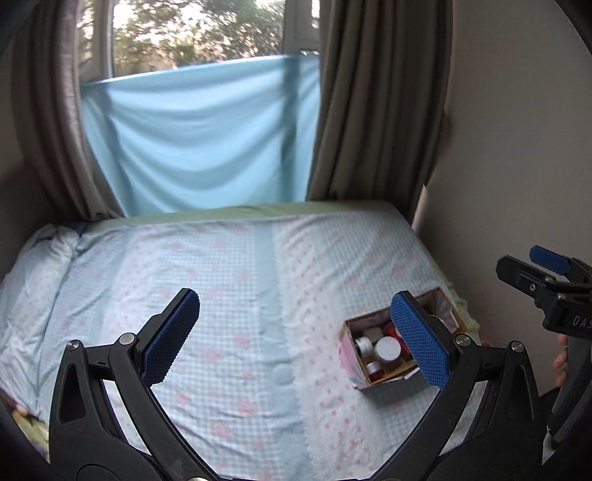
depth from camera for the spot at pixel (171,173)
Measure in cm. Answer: 102.5
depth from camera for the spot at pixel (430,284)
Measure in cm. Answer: 67.0
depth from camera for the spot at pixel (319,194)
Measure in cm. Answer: 105.0
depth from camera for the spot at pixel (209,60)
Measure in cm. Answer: 74.8
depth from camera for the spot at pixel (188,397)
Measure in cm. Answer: 39.2
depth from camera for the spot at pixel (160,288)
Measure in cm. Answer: 62.5
